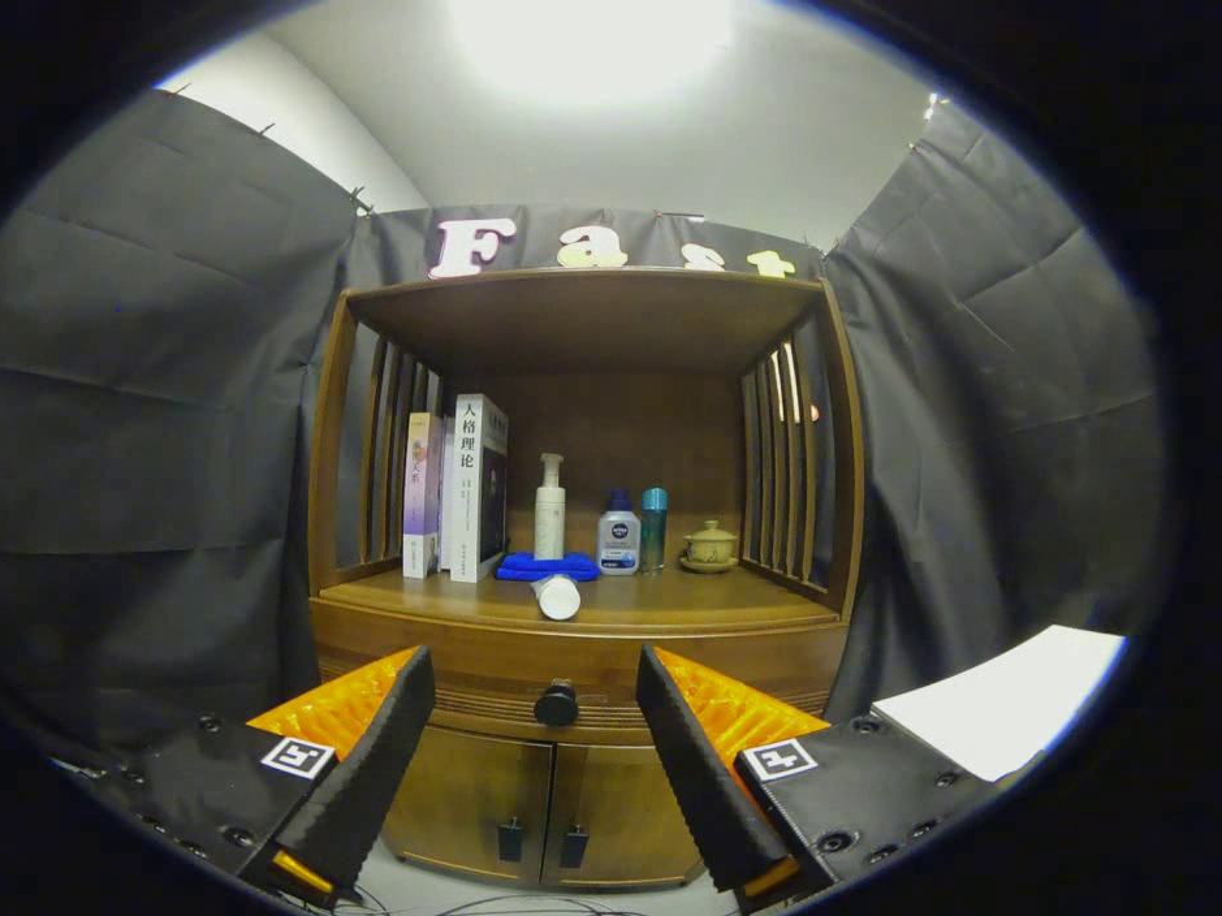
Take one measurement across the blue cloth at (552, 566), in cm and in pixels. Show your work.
Physical span: about 12.6 cm
Endpoints: (500, 566), (596, 566)
Apparent span = 596 - 500 = 96 px
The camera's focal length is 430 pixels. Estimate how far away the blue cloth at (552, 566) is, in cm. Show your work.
Distance = focal length * physical span / apparent span = 430 * 12.6 / 96 = 56.4 cm
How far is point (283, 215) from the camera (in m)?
0.82
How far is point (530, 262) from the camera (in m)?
1.25
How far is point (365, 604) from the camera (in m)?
0.38
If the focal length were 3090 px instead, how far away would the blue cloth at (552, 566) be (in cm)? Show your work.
Distance = focal length * physical span / apparent span = 3090 * 12.6 / 96 = 405.6 cm
